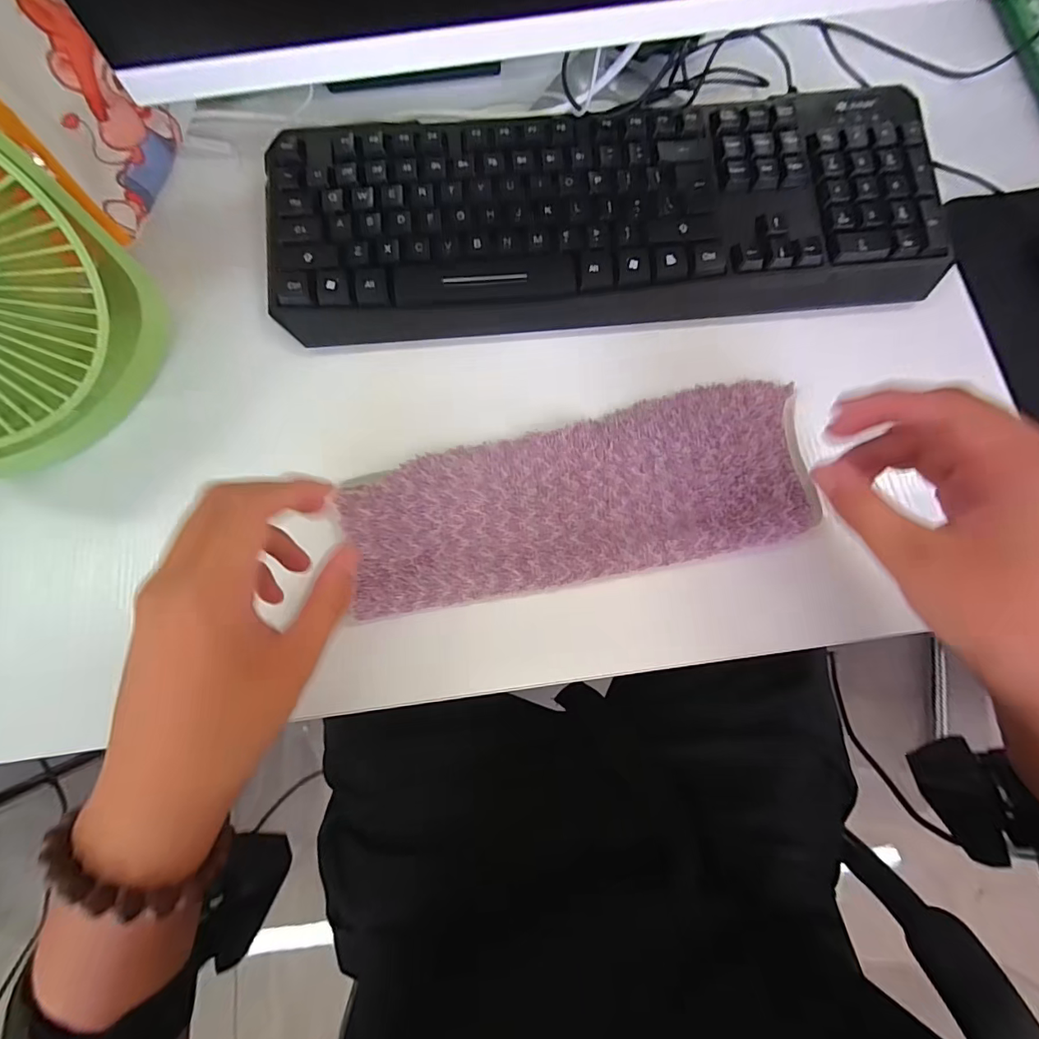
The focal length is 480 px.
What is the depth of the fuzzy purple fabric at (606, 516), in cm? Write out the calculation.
Edges: (356, 550), (799, 452)
Real size ≈ 26.5 cm
Size in pixels = sqrt((799 - 356)^2 + (550 - 452)^2) = 454 px
Distance from the camera = focal length * real size / size in pixels = 480 * 26.5 / 454 = 28.0 cm
